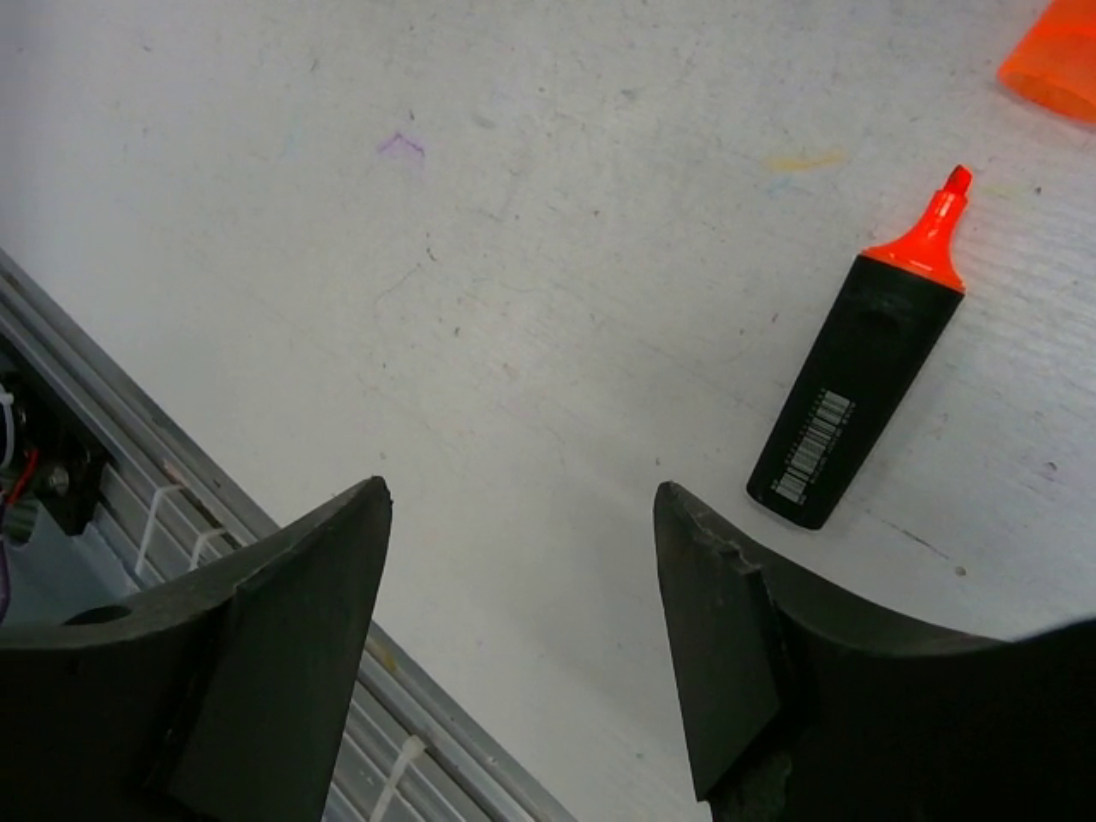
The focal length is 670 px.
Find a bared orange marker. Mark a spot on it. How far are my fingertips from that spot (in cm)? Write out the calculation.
Where the fingertips would meet: at (520, 495), depth ~ 14.9 cm
Bared orange marker: at (857, 403), depth ~ 17.6 cm
Ahead = object depth - fingertip depth = 17.6 - 14.9 = 2.7 cm
Right of the fingertips ~ 8.8 cm
Down from the fingertips ~ -2.1 cm
Distance = sqrt(ahead**2 + right**2 + down**2) = sqrt(2.7**2 + 8.8**2 + (-2.1)**2) = 9.4 cm
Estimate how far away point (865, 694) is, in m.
0.054
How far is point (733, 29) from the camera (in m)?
0.200
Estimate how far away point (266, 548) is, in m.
0.103
